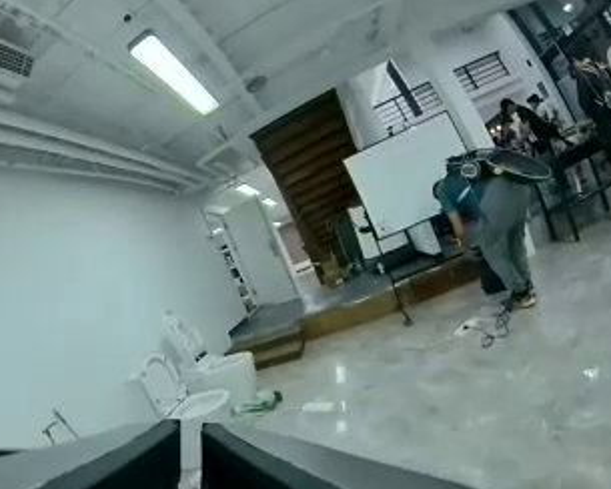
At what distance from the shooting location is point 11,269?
4.417 ft

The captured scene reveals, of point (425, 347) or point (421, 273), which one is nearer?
point (425, 347)

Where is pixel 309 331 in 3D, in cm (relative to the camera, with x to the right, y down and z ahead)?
(7.4, 99.0, 347.8)

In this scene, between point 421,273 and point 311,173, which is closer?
point 421,273

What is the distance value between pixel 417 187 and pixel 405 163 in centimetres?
26.2

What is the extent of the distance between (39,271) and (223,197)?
3184 mm

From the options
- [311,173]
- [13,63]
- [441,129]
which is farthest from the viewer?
[311,173]

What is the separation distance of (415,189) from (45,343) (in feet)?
11.45

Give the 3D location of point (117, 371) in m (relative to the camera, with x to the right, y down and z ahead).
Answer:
(-1.355, 0.965, 1.821)

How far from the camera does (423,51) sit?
3282 mm

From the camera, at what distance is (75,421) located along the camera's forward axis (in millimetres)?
1307

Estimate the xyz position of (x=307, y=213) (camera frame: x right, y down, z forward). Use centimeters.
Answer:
(3.5, -45.1, 455.1)

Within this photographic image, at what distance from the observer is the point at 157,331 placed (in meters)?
2.46

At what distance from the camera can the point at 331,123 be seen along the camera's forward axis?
13.684 feet

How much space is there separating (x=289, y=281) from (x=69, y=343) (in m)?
3.26

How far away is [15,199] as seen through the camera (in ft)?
5.20

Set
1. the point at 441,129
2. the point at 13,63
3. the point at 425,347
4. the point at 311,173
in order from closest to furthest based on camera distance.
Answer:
the point at 13,63
the point at 425,347
the point at 441,129
the point at 311,173

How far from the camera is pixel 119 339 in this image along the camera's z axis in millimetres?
1995

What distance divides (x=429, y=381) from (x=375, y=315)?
145.9 cm

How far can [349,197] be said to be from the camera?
448.8cm

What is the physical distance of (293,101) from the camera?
134.46 inches

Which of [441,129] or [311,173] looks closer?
[441,129]

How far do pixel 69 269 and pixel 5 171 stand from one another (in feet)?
3.32
